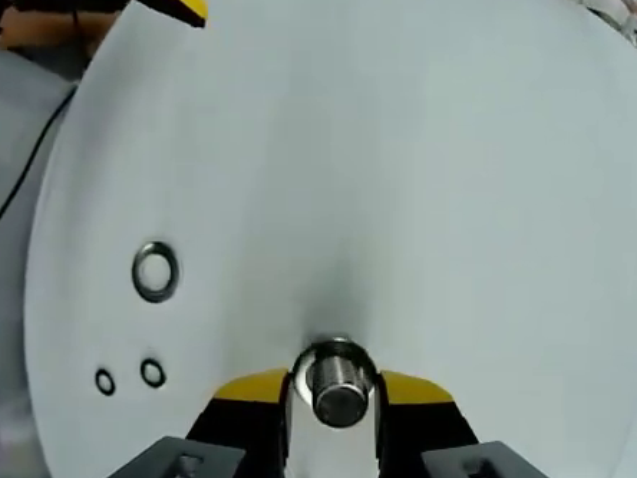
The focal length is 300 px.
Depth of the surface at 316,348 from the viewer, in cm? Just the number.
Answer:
12.7
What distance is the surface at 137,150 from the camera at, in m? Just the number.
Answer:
0.172
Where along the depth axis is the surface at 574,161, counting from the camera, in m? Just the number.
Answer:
0.170
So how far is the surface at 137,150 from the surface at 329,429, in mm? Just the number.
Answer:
210
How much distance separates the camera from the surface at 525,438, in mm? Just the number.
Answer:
139
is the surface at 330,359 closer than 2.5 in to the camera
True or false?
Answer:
False
